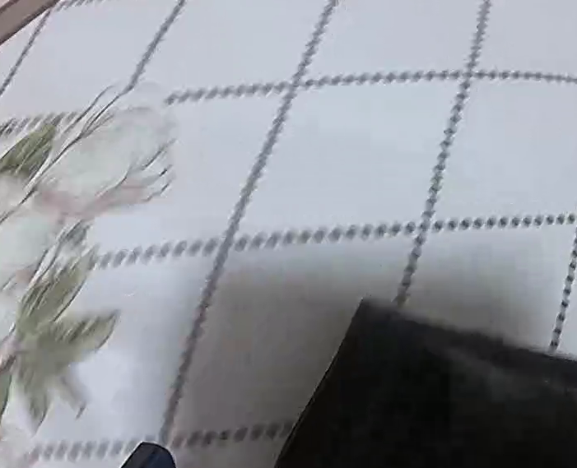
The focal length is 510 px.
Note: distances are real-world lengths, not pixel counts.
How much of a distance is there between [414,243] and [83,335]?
0.140 m

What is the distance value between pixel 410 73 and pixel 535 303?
0.118 meters

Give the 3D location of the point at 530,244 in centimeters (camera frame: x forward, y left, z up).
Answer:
(19.9, -10.4, -0.3)

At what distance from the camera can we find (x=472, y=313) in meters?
0.194

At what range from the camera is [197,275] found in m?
0.196

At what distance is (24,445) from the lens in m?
0.178

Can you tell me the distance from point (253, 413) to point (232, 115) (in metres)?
0.123

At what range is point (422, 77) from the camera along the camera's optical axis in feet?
0.714

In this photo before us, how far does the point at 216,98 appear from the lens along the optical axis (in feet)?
0.708

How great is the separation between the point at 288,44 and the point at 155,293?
125 mm

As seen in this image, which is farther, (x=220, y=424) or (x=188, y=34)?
(x=188, y=34)

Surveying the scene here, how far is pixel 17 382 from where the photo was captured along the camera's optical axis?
184 millimetres

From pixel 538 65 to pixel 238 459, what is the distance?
0.228 meters

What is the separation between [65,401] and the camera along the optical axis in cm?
18.3

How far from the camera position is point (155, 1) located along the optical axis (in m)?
0.232

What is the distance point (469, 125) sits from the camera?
21.2cm

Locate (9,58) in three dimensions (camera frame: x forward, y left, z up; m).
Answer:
(0.227, 0.151, 0.096)

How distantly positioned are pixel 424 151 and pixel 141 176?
0.394 ft

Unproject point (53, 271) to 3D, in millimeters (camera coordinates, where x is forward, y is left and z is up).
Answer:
(196, 100, -13)
